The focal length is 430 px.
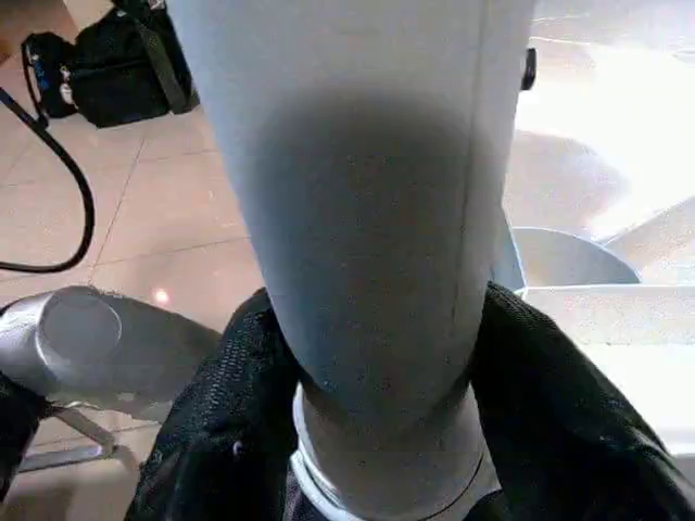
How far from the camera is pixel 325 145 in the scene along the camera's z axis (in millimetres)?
52

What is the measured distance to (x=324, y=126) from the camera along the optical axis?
5.0cm

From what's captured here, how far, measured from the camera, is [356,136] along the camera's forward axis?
5.1 cm

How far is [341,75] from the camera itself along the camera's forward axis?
0.046 metres

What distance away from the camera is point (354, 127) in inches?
1.97

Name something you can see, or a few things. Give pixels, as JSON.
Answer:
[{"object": "leg", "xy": [369, 195]}, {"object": "black bag", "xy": [110, 76]}]

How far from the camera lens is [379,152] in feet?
0.171

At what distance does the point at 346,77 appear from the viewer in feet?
0.152

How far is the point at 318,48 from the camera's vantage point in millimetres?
45
